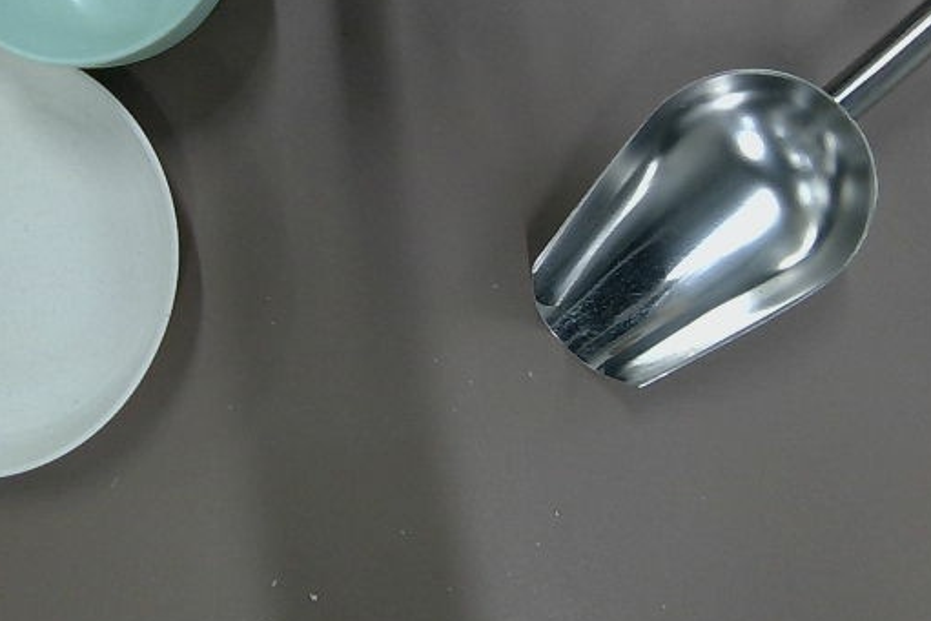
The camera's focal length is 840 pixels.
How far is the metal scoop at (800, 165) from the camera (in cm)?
33.2
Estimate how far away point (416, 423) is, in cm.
38.4
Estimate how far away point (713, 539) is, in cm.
37.1
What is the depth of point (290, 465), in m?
0.389
